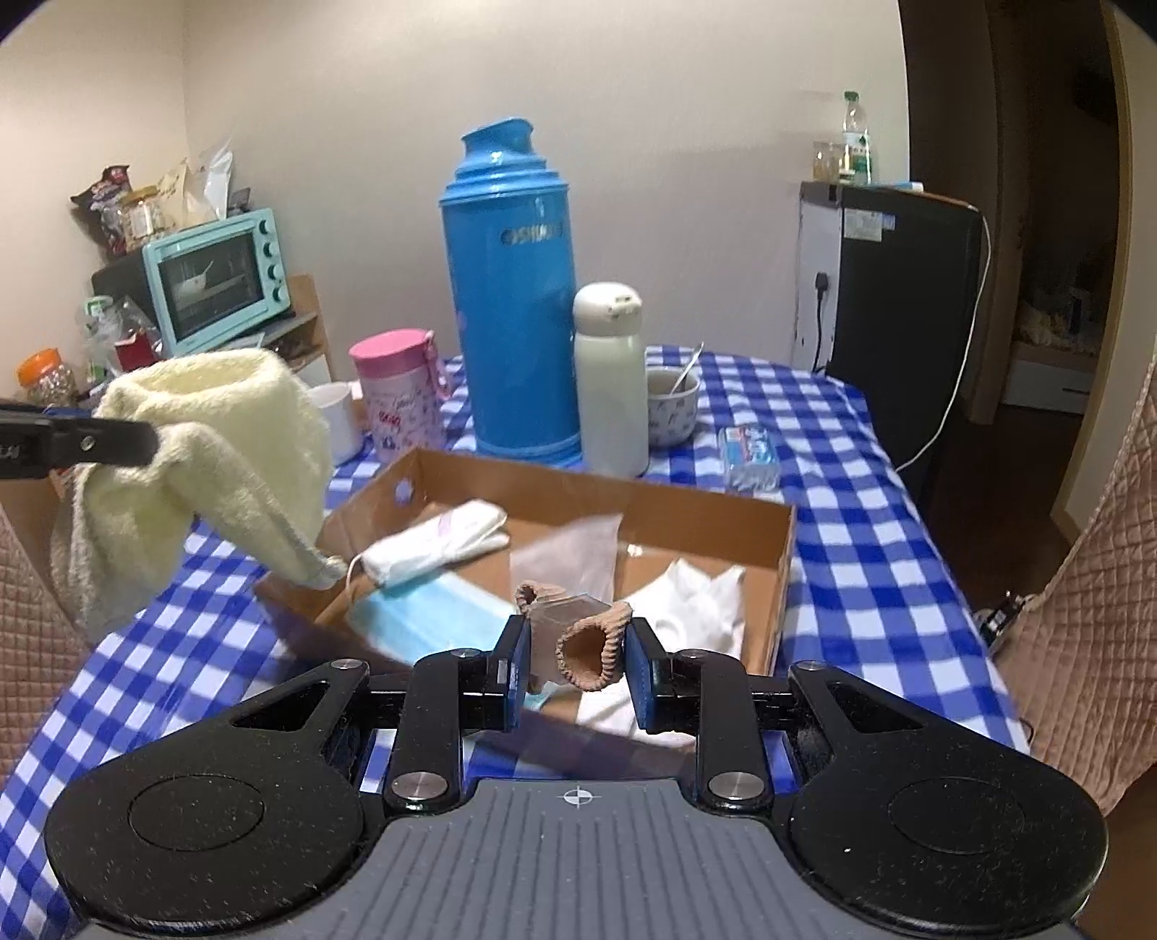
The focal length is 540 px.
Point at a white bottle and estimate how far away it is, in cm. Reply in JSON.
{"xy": [608, 312], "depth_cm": 44.6}
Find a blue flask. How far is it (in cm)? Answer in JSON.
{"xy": [504, 207], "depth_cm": 42.5}
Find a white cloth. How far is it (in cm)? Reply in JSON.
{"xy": [688, 608], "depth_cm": 33.2}
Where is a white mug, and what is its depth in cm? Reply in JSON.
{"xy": [335, 396], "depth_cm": 59.6}
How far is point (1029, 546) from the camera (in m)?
1.42
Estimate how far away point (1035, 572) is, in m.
1.31
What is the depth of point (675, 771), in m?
0.24
